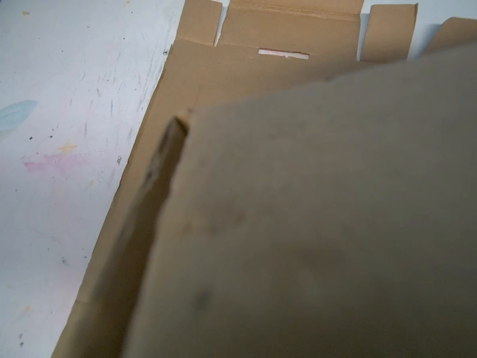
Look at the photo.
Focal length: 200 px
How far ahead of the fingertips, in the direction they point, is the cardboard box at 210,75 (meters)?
0.193 m.
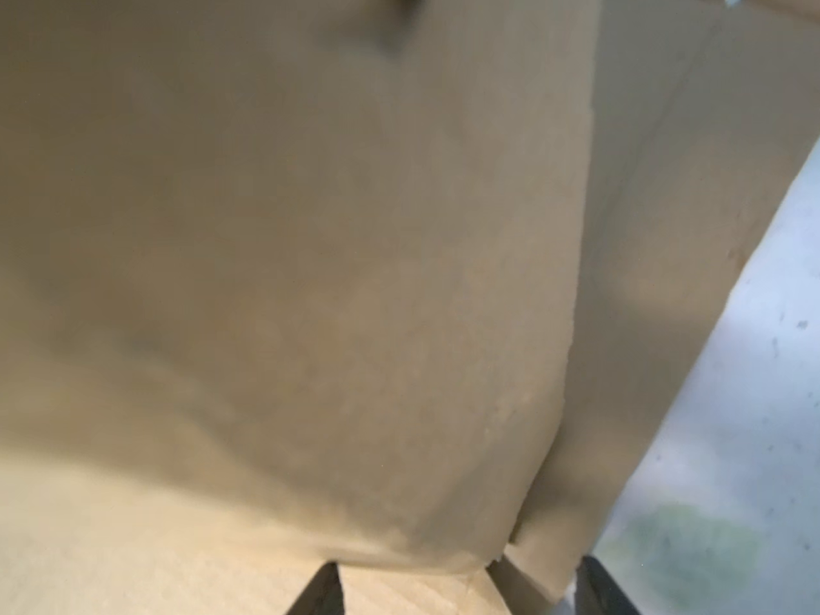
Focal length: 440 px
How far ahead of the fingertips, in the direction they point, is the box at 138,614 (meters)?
0.054 m.
